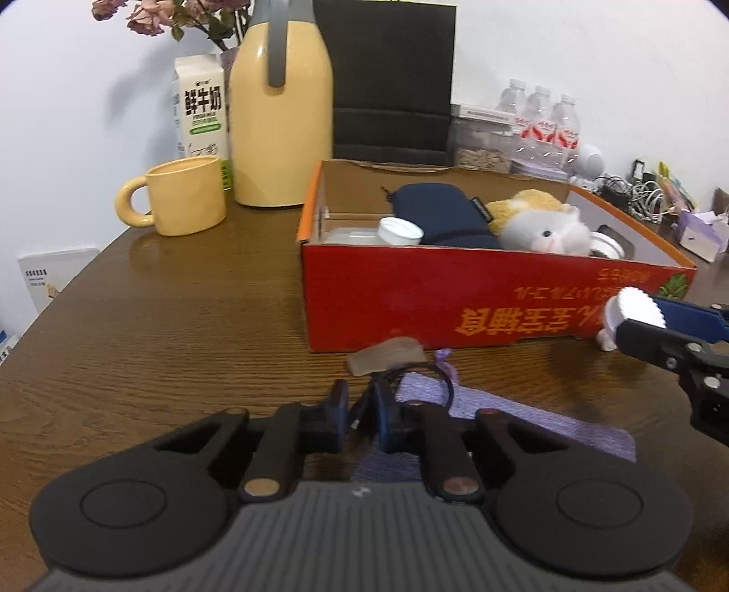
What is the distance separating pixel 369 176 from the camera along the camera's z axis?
35.4 cm

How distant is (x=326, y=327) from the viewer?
185 mm

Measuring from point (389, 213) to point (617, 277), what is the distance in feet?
0.85

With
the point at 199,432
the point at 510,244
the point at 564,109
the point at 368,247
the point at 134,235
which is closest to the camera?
the point at 199,432

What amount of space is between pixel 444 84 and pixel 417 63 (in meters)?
0.06

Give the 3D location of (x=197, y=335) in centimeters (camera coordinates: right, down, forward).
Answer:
(-11.0, 2.1, 20.8)

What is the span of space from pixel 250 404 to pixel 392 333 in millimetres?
87

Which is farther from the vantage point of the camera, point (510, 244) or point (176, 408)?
point (510, 244)

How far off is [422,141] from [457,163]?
0.232 ft

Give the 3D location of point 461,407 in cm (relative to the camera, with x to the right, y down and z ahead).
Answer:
(4.8, 5.0, 15.6)

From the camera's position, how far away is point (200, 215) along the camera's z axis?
0.35m

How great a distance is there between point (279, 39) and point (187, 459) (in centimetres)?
37.9

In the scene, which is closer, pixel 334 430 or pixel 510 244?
pixel 334 430

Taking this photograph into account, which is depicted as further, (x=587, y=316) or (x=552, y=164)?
(x=552, y=164)

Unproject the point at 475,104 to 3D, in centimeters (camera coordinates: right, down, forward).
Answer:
(22.5, -39.8, 56.7)

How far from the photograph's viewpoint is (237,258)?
29.9cm

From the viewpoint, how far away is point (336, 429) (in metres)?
0.09

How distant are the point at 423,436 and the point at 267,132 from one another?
38.5 centimetres

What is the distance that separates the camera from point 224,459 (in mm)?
71

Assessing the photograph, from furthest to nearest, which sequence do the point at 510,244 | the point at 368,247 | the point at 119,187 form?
1. the point at 119,187
2. the point at 510,244
3. the point at 368,247

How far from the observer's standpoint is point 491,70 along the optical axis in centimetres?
52.0

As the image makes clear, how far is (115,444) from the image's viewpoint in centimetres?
13.2

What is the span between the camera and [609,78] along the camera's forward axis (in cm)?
49.1
